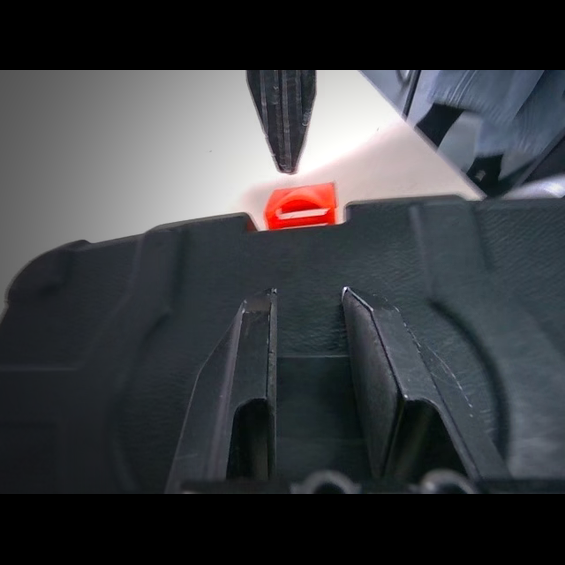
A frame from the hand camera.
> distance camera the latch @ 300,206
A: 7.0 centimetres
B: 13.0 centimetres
B
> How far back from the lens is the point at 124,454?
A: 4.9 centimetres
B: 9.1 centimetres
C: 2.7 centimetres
B
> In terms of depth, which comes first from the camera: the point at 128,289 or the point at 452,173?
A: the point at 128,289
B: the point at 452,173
A
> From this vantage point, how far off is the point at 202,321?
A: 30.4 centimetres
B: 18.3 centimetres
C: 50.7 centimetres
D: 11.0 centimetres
D
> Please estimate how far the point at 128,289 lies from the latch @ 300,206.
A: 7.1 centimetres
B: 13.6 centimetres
A
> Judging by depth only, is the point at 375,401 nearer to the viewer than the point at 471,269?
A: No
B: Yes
B
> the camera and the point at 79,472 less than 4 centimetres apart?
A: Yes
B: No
B
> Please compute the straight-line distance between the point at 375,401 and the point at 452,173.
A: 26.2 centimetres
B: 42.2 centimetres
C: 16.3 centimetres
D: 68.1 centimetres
C
